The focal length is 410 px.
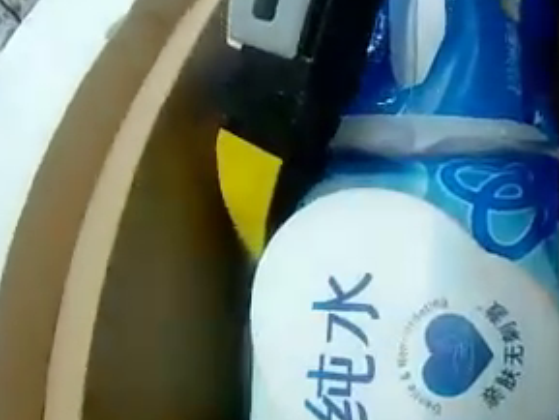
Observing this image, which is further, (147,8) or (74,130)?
(147,8)

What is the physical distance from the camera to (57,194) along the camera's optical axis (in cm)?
21.3

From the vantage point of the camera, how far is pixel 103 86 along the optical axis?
0.789 feet

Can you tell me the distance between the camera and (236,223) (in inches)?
4.46

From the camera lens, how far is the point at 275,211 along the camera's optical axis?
4.17 inches

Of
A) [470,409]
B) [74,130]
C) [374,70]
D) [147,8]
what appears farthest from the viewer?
[147,8]

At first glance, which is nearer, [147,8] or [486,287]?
[486,287]

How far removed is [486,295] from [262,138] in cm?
6.1

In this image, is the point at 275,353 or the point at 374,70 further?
the point at 374,70

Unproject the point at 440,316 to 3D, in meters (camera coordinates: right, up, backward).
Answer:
(0.031, -0.020, -0.073)

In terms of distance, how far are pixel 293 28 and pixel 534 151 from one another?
73 millimetres

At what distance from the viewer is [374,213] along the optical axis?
0.089 metres

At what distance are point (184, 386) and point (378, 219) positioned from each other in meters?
0.063

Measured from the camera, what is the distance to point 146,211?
0.092 meters

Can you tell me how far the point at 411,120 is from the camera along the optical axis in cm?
10.9

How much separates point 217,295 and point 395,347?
5.4 cm

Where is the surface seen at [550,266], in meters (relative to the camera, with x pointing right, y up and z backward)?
(0.058, -0.011, -0.074)

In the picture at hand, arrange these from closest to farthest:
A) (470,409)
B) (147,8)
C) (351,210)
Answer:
(470,409), (351,210), (147,8)

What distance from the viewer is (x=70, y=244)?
0.699 feet

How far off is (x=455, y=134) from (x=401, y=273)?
0.048 metres

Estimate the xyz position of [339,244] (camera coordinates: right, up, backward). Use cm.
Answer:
(1.3, -0.8, -9.1)

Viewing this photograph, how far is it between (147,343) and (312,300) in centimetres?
4.0

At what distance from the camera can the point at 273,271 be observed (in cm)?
10.1
